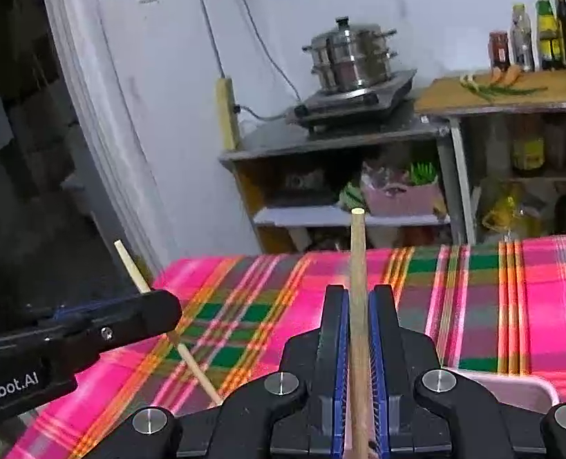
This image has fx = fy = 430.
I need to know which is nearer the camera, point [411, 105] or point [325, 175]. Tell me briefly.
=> It looks like point [411, 105] is nearer.
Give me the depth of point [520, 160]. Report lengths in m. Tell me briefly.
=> It's roughly 1.21 m from the lens.
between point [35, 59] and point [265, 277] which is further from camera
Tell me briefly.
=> My answer is point [35, 59].
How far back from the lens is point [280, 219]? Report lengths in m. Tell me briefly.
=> Estimated at 1.45 m.
